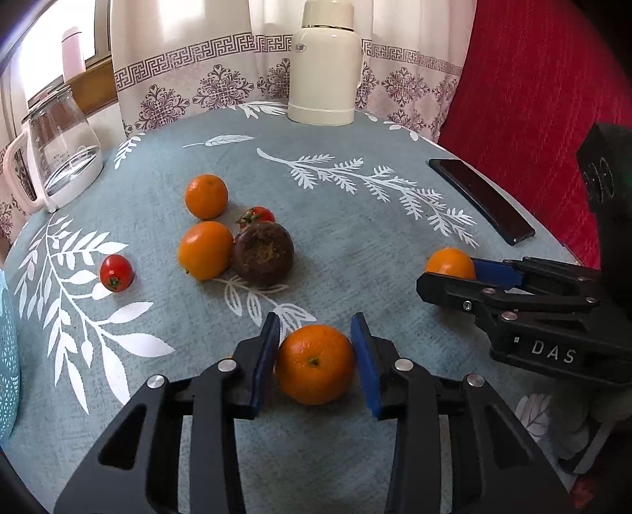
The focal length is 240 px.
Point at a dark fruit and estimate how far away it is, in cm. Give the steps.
Pixel: (264, 248)
Endpoints: (259, 285), (267, 222)
Size in pixels = sqrt((267 - 259)^2 + (285 - 222)^2) = 64 px
Actual size ≈ 4.1 cm
Depth = focal length * actual size / size in pixels = 240 * 4.1 / 64 = 15.4 cm
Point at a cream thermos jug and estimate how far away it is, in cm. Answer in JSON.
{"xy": [326, 57], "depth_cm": 28.8}
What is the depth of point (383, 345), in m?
0.091
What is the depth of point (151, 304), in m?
0.143
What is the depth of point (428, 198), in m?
0.239
